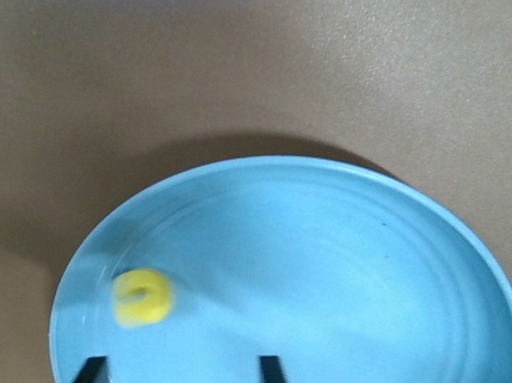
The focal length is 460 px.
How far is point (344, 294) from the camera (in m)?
0.198
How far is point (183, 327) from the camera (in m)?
0.212
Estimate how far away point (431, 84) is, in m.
0.169
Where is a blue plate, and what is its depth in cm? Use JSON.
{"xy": [366, 314], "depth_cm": 20.1}
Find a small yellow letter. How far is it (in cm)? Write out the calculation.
Pixel: (143, 298)
Endpoints: (114, 300), (172, 292)
Size in pixels = sqrt((172 - 114)**2 + (300 - 292)**2) = 59 px
Physical size ~ 2.6 cm
Distance = focal length * physical size / size in pixels = 460 * 2.6 / 59 = 20.3 cm
